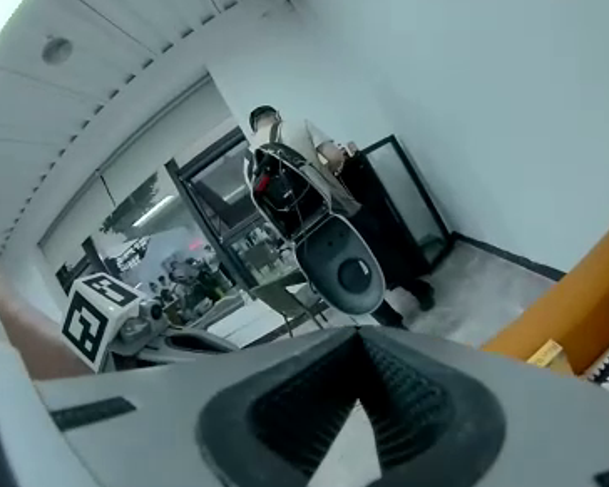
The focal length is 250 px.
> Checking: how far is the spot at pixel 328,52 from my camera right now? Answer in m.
1.806
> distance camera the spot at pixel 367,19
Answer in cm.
98.8
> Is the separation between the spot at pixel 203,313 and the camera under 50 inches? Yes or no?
no
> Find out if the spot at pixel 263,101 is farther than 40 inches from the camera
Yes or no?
yes
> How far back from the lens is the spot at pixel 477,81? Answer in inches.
24.5
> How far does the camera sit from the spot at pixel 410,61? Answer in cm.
90.7
